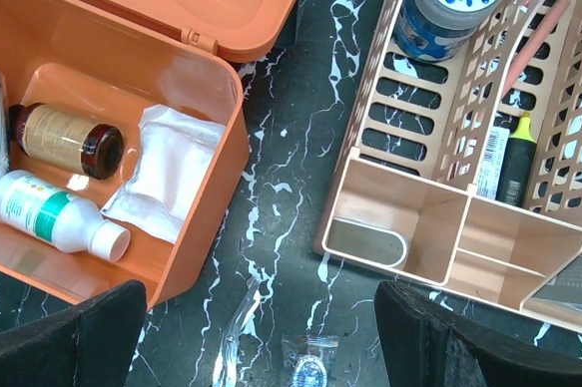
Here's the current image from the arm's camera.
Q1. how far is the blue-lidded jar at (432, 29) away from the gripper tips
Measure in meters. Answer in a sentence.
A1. The Euclidean distance from the gripper fingertips to the blue-lidded jar at (432, 29) is 0.261 m.

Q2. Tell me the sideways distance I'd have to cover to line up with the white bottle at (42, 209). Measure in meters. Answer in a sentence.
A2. The side-to-side move that centers the gripper on the white bottle at (42, 209) is 0.167 m to the left.

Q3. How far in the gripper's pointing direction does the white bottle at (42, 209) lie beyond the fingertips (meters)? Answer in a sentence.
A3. Projected onto the approach axis, the distance from the fingertips to the white bottle at (42, 209) comes to 0.124 m.

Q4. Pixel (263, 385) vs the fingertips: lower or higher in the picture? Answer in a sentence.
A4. In the picture, pixel (263, 385) appears lower than the fingertips.

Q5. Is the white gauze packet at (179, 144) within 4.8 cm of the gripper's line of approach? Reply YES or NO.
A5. NO

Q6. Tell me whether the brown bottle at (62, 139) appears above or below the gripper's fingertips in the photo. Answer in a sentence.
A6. The brown bottle at (62, 139) appears above the gripper's fingertips in the photo.

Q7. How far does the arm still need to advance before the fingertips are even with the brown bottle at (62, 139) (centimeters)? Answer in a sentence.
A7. Along the gripper's pointing direction, the brown bottle at (62, 139) lies ahead of the fingertips by 16.8 cm.

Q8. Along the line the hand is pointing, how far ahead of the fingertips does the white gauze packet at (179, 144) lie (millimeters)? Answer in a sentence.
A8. The forward distance from the fingertips along the gripper's pointing direction to the white gauze packet at (179, 144) is 181 mm.

